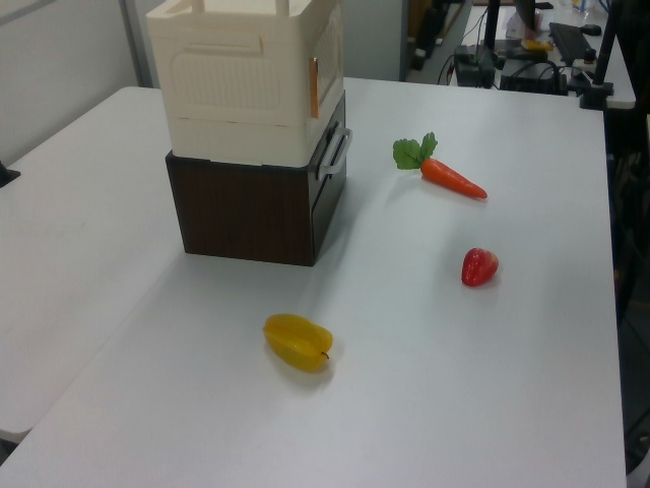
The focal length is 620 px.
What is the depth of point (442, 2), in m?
1.028
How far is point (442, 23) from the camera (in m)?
1.053
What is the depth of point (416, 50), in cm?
106.6
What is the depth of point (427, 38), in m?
1.141
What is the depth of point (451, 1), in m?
1.028
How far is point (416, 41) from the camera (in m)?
1.034
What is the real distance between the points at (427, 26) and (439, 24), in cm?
4.4
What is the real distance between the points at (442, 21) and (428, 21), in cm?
4.7
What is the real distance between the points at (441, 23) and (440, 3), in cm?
3.5
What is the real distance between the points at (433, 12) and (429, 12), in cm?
0.7
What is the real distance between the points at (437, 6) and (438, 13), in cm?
2.9
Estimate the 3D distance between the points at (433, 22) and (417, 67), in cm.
8.5
